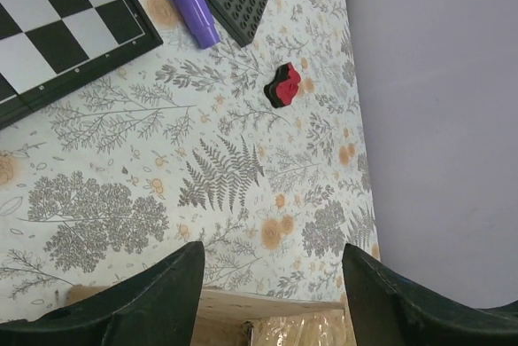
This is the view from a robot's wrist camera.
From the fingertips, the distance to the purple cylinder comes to 14.3 in.
